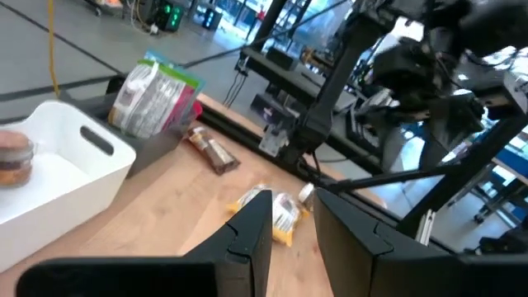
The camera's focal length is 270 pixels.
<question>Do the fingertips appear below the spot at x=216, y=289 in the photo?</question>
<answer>No.</answer>
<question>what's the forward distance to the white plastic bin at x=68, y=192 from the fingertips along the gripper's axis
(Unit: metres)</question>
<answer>The white plastic bin at x=68, y=192: 0.120 metres.</answer>
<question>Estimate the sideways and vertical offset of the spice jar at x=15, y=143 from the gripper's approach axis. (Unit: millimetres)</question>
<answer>In the end effector's frame, pointing the fingers straight at the spice jar at x=15, y=143 calls for a shift of 279 millimetres to the left and 33 millimetres down.</answer>
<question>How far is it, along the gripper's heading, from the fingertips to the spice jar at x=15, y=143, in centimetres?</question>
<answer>Around 17.1 centimetres to go.</answer>
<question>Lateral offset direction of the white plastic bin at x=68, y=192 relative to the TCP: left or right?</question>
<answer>My answer: left.</answer>
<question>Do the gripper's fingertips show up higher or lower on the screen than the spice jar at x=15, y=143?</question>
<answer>The gripper's fingertips are lower in the picture.</answer>
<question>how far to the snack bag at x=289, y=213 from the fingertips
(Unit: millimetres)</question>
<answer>That's about 367 millimetres.</answer>
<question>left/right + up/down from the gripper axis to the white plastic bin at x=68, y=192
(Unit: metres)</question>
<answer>You'd move 0.193 metres to the left and 0.064 metres down.</answer>
